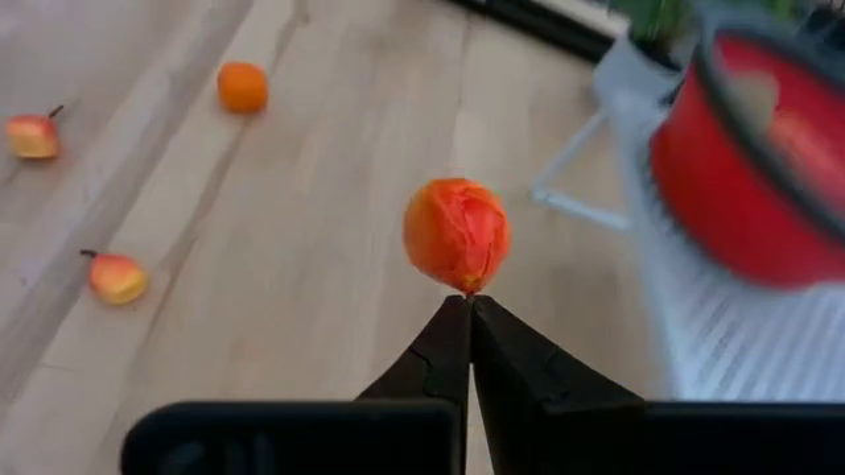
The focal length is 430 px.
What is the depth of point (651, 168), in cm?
28.5
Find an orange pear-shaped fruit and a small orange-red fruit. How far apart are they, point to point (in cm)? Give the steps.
Orange pear-shaped fruit: pixel (119, 279), depth ≈ 25.1 cm
Small orange-red fruit: pixel (456, 232), depth ≈ 10.6 cm
Difference in the image plane ≈ 19.1 cm
Depth difference = 25.1 - 10.6 = 14.5 cm
Distance = sqrt(difference in the image plane^2 + depth difference^2) = sqrt(19.1^2 + 14.5^2) = 24.0 cm
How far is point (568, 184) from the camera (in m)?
0.479
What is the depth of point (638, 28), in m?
0.466
